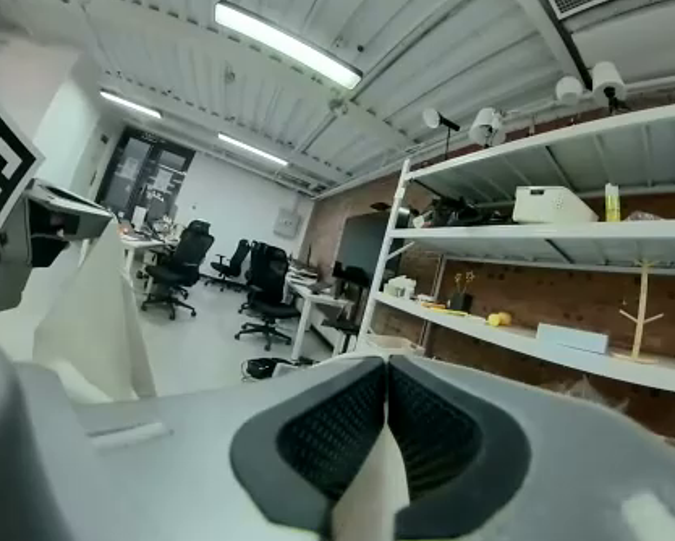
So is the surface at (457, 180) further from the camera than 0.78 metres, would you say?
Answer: Yes.
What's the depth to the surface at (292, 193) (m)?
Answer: Around 5.509 metres.
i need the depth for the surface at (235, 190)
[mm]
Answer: Around 5059 millimetres.
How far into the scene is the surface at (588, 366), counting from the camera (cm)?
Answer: Around 46.8 centimetres.
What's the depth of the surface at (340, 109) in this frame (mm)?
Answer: Around 1913 millimetres.
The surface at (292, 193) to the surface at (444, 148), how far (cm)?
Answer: Around 408.4 centimetres.
